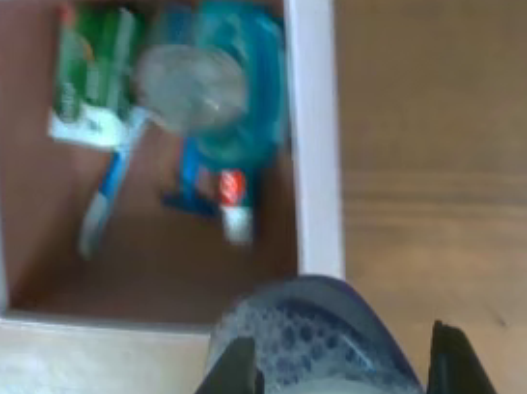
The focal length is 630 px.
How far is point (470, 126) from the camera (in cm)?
37.3
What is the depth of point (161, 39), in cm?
40.5
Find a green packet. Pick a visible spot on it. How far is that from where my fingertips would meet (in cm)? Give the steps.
Where the fingertips would meet: pixel (307, 373), depth ≈ 9.5 cm
Green packet: pixel (103, 28), depth ≈ 38.9 cm
Forward = object depth - fingertip depth = 38.9 - 9.5 = 29.4 cm
Right of the fingertips ≈ -12.8 cm
Down from the fingertips ≈ -10.6 cm
Distance = sqrt(forward^2 + right^2 + down^2) = sqrt(29.4^2 + (-12.8)^2 + (-10.6)^2) = 33.8 cm
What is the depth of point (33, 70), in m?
0.403
